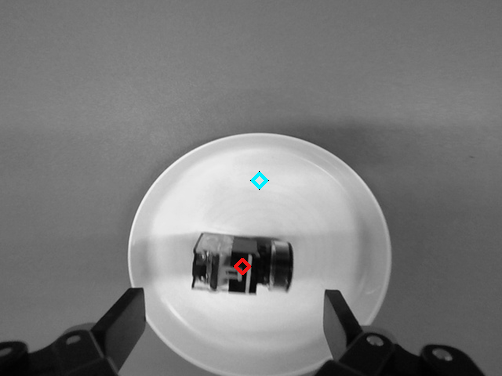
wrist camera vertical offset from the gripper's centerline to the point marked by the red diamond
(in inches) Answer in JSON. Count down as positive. {"down_in": -0.4}
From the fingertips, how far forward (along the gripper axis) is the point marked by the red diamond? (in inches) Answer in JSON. {"value_in": 1.4}
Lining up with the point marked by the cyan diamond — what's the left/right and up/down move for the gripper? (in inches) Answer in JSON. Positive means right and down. {"right_in": 0.6, "down_in": -2.6}
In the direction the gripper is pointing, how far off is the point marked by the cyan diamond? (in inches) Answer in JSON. {"value_in": 2.2}
